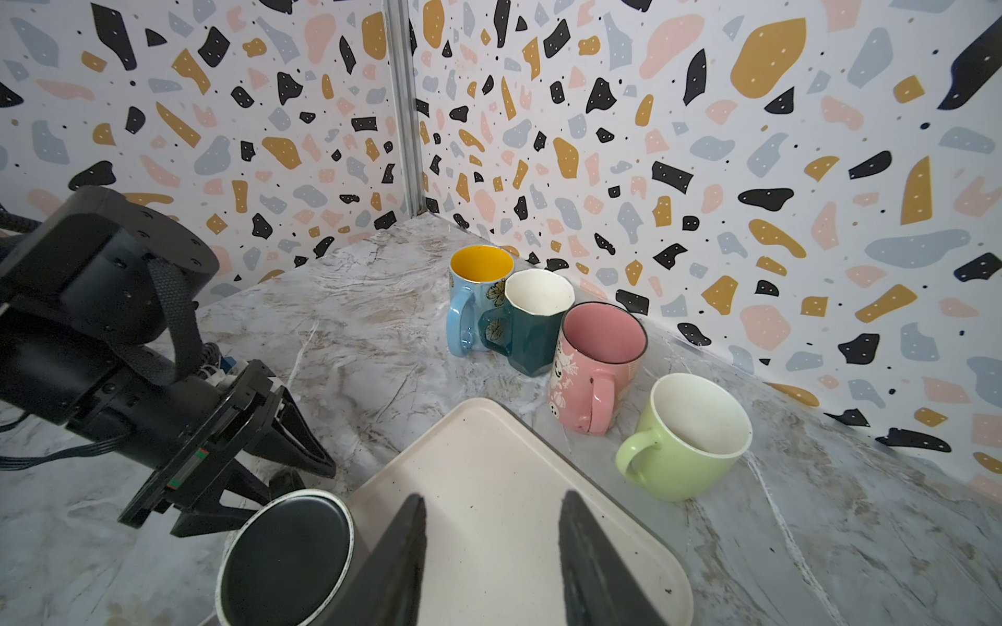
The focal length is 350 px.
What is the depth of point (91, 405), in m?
0.210
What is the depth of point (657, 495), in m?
0.347
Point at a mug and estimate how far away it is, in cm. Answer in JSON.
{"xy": [694, 405], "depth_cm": 34.1}
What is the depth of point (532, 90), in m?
0.542
